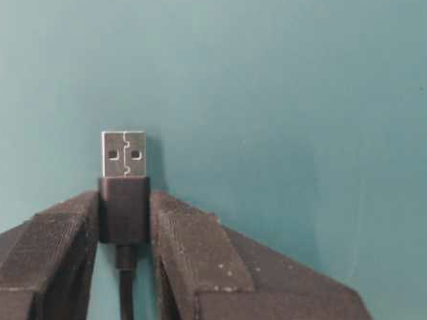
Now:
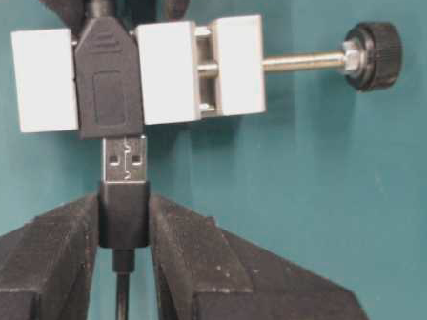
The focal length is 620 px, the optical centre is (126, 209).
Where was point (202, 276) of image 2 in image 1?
on the gripper
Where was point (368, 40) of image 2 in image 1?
out of view
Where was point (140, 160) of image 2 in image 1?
moved
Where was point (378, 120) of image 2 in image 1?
out of view
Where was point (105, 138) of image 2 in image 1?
moved
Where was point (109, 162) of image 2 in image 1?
moved
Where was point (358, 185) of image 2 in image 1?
out of view
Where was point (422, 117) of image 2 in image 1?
out of view
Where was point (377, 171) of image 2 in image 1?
out of view
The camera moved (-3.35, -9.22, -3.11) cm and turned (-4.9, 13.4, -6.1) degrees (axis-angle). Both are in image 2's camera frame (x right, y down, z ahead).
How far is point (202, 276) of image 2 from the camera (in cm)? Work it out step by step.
Match in image 1: it moves with the camera, so can't triangulate
Estimated depth ≈ 9.2 cm
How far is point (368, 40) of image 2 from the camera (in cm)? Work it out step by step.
Match in image 1: out of view, so can't triangulate
Estimated depth ≈ 16.9 cm
